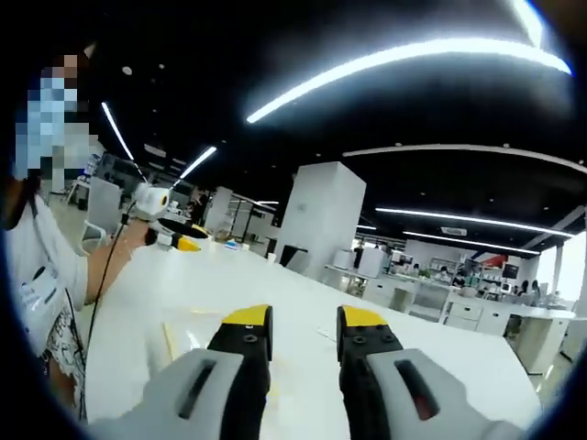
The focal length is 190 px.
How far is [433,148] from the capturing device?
2.05 meters

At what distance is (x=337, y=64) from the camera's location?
4.569 ft

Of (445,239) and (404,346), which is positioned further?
(445,239)

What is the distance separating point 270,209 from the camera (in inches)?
190.41

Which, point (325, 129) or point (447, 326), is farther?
point (325, 129)

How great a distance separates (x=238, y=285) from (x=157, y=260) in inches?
14.76

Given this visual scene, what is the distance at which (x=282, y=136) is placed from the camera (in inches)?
125.97

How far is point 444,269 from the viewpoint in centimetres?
432.8

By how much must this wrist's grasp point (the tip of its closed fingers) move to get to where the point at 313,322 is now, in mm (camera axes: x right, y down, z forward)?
(16, 264, 443)

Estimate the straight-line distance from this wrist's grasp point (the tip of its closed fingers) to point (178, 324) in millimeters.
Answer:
370

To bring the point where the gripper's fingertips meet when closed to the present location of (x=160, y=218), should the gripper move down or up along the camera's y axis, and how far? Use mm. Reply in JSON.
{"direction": "up", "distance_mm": 66}

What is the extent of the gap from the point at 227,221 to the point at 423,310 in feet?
17.04

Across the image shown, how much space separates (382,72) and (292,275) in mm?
2136

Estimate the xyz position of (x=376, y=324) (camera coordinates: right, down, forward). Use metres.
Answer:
(0.035, 0.050, 0.081)

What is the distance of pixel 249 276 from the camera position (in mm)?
955

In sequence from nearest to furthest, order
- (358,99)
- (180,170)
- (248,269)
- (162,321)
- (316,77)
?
(162,321)
(248,269)
(316,77)
(358,99)
(180,170)

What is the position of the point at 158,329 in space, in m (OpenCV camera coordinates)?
(-0.284, 0.206, 0.251)

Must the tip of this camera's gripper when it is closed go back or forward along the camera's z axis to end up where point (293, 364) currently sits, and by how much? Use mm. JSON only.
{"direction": "forward", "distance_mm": 184}

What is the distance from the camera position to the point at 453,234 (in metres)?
4.12

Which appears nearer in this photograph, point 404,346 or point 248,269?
point 404,346

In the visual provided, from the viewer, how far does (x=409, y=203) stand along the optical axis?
165.47 inches

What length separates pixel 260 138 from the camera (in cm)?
340.9

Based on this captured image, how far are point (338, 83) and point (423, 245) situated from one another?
4933 millimetres

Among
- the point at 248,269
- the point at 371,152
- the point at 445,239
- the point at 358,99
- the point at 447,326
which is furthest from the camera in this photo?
the point at 445,239

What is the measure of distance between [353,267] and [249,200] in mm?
3445

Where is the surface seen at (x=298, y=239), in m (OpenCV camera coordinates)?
(-0.111, 0.286, 3.442)

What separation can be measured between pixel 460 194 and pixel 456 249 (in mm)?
2217
